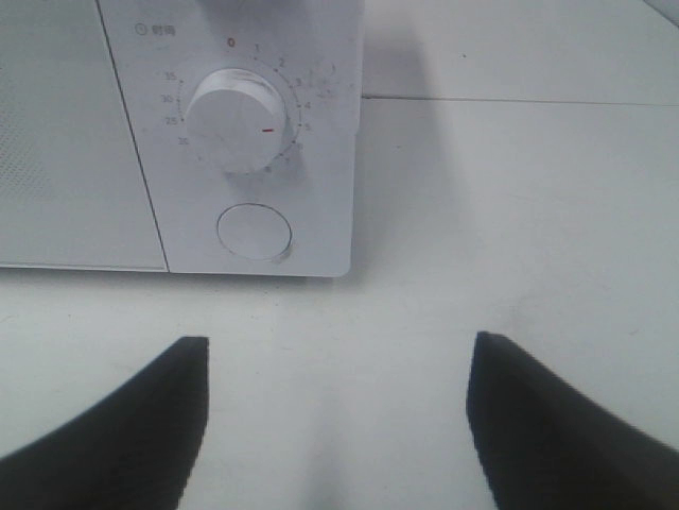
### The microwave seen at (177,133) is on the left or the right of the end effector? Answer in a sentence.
To grasp the microwave seen at (177,133), the jaws have to slide left.

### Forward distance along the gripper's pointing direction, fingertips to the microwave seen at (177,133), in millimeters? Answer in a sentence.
Along the tool axis, the microwave seen at (177,133) sits beyond the tool tip by 121 millimeters.

